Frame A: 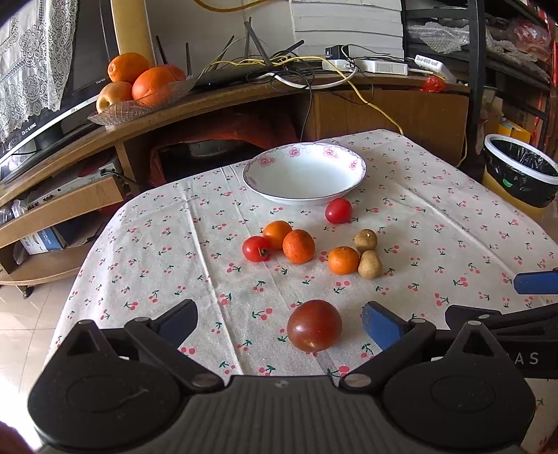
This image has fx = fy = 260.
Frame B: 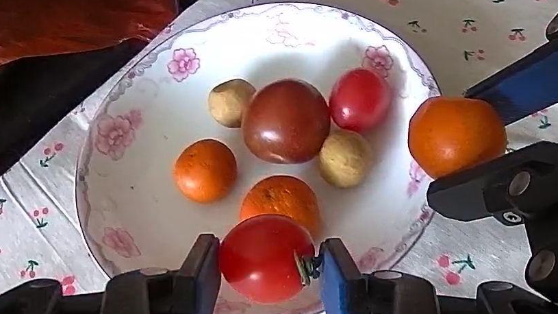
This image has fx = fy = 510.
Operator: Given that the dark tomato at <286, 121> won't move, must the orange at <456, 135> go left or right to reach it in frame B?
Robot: left
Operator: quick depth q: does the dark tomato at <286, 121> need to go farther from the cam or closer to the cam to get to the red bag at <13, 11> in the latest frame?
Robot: farther
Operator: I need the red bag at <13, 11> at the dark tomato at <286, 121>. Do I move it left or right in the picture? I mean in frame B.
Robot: right
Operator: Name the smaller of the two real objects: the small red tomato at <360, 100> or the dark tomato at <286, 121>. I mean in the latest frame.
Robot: small red tomato
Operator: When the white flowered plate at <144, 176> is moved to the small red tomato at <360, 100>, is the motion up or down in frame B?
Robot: up
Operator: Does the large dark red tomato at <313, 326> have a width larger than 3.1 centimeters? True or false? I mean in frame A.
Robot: true
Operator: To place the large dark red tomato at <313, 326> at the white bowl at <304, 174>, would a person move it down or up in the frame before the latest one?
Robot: up
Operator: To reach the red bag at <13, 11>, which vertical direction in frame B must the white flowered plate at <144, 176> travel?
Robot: up
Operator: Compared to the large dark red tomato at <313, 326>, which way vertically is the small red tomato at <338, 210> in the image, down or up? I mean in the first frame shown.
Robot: up
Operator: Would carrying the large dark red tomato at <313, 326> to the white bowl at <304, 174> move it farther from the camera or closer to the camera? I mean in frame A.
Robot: farther
